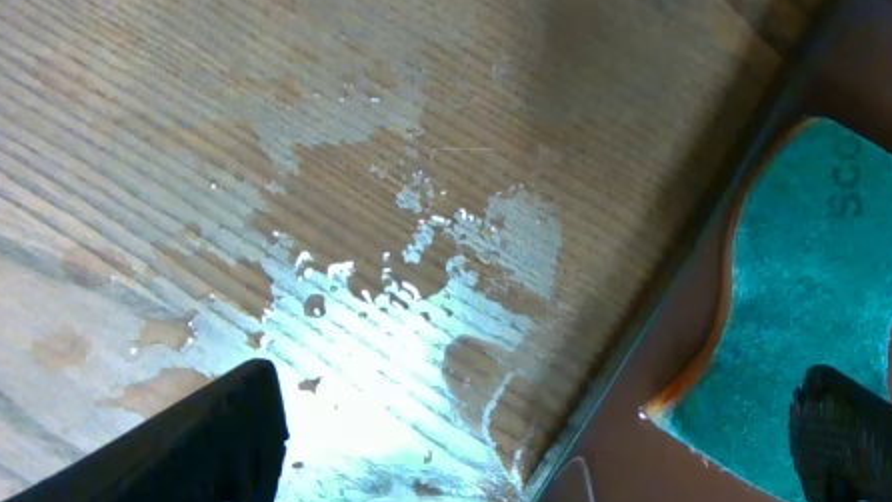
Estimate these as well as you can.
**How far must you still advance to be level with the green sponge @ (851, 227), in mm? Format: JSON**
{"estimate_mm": 106}

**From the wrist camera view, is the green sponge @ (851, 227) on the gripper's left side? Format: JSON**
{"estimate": false}

